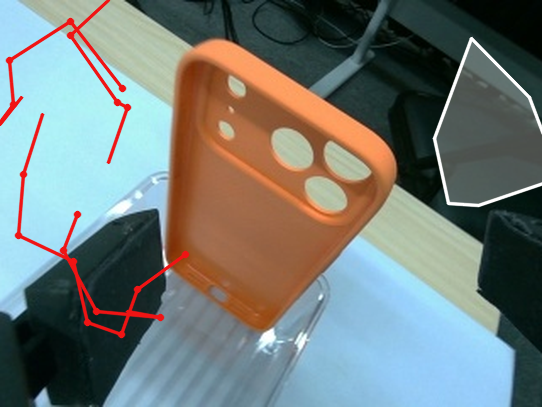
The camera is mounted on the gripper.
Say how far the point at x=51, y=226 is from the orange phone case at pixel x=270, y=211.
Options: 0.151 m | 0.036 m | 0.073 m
0.151 m

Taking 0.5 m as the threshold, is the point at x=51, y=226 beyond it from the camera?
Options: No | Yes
No

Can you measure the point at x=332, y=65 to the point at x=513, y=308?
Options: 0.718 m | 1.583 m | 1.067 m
1.583 m

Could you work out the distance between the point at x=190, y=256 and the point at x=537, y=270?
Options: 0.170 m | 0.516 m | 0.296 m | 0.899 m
0.170 m

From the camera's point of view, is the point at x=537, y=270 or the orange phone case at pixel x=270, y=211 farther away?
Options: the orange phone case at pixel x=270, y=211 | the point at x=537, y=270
the orange phone case at pixel x=270, y=211

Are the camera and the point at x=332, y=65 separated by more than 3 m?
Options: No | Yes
No

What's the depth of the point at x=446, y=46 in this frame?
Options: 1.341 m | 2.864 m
1.341 m

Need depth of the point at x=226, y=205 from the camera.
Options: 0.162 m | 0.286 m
0.162 m

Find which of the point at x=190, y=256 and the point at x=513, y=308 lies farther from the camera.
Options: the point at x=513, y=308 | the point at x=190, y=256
the point at x=190, y=256

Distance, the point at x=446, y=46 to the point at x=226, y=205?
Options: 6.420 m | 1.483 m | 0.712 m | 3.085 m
1.483 m

